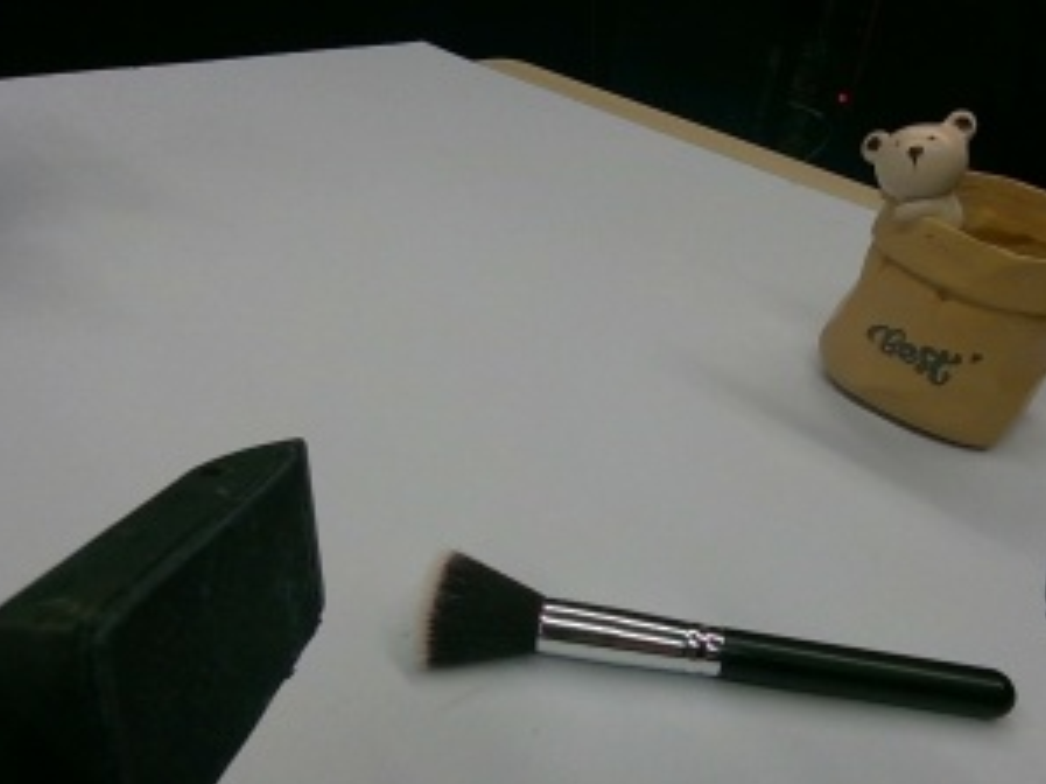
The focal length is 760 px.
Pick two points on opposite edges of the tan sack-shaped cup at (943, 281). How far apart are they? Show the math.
True span ≈ 10.0 cm
Endpoints: (870, 409), (1003, 179)
Span in the image = √((1003 − 870)² + (409 − 179)²) = 266 px
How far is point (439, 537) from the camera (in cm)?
22.0
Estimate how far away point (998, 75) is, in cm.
170.8
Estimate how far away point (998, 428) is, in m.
0.27
